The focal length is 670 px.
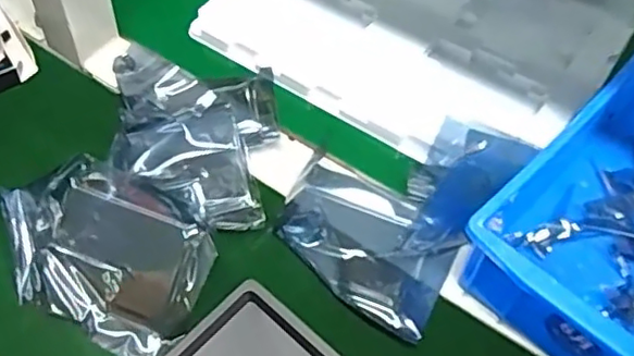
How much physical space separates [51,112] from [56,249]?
0.12 metres

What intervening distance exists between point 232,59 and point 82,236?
0.18 metres

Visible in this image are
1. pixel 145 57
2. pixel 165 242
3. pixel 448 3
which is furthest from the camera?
pixel 448 3

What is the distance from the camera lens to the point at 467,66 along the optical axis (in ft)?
1.66

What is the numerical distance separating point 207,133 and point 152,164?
4.0cm

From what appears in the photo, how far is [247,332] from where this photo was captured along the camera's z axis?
34.8cm

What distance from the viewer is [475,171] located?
16.06 inches

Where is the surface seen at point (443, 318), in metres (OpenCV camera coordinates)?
(0.070, 0.078, 0.386)

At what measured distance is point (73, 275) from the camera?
0.38m

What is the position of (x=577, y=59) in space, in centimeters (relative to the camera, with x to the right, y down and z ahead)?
(19.1, -8.8, 50.2)

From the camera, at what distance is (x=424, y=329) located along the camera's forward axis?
38.0 cm

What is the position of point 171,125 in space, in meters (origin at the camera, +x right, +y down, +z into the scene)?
(-0.094, -0.034, 0.420)

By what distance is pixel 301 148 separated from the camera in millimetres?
458

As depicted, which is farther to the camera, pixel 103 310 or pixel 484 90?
pixel 484 90

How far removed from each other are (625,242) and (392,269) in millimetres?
140

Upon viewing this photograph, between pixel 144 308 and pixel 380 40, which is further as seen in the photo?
pixel 380 40

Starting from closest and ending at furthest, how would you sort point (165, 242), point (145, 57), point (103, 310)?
1. point (103, 310)
2. point (165, 242)
3. point (145, 57)

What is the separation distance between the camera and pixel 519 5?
0.55m

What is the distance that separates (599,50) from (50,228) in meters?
0.41

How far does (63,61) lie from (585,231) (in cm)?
37.6

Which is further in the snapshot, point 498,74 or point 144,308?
point 498,74

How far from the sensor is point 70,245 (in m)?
0.39

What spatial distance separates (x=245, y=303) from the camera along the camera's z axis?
0.35 metres
